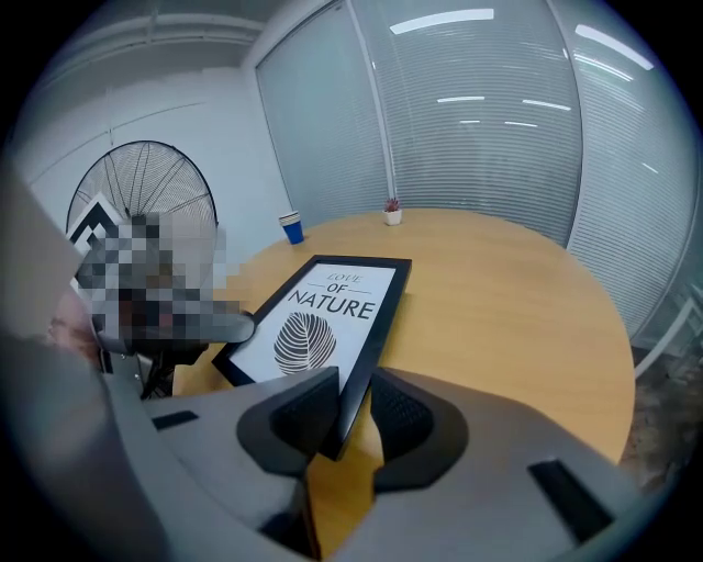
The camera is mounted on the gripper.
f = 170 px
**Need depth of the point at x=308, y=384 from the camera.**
79 mm.

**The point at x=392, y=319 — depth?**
151 mm.

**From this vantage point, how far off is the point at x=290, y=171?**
1337 mm.

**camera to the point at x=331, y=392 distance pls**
94 mm.

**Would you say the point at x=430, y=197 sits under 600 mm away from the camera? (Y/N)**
N.

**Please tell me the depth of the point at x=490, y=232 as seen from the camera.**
392 mm.

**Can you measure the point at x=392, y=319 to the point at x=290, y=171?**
1725 mm.

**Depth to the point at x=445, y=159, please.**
722 mm.

